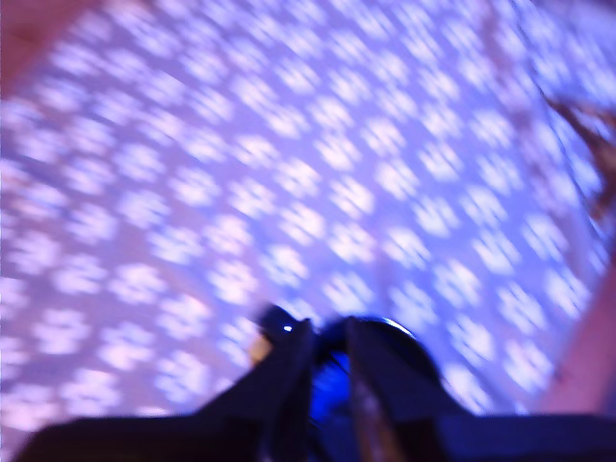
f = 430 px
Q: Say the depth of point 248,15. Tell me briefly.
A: The depth of point 248,15 is 43.6 cm.
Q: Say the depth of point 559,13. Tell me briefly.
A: The depth of point 559,13 is 44.4 cm.
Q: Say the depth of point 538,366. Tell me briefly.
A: The depth of point 538,366 is 31.2 cm.
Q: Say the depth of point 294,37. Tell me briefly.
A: The depth of point 294,37 is 42.8 cm.
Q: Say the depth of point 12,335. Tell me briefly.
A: The depth of point 12,335 is 31.4 cm.
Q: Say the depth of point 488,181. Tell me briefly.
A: The depth of point 488,181 is 37.0 cm.
